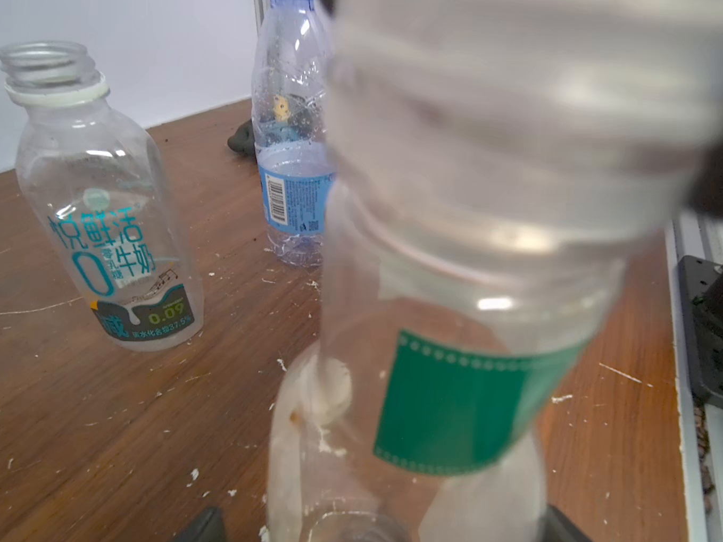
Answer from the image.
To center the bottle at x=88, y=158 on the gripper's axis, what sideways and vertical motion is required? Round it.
left: 14 cm, up: 7 cm
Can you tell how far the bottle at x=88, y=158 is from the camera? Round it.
approx. 18 cm
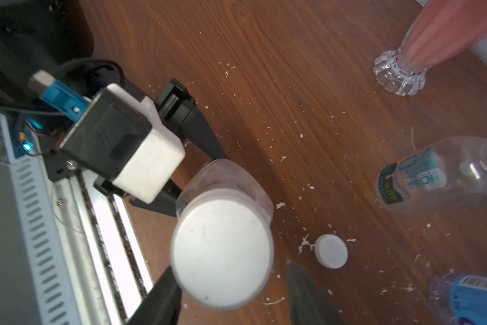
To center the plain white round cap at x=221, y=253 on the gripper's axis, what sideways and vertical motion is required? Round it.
left: 0 cm, up: 2 cm
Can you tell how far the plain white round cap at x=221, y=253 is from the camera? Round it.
approx. 8 cm
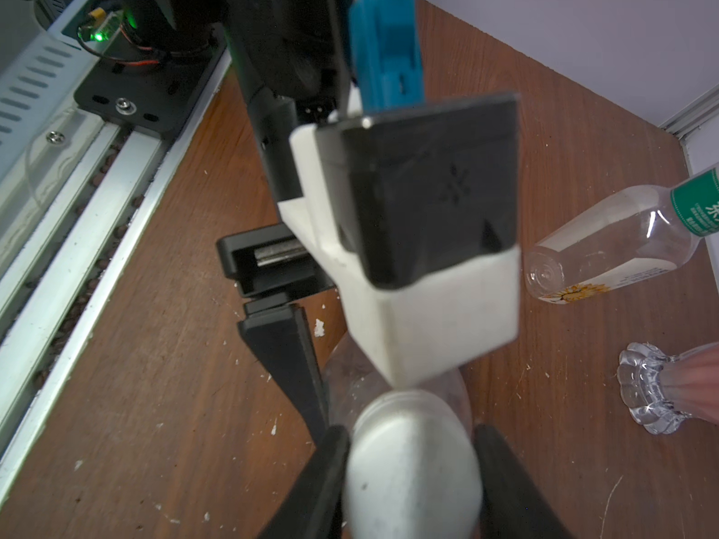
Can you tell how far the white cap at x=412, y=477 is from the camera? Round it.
approx. 8 cm
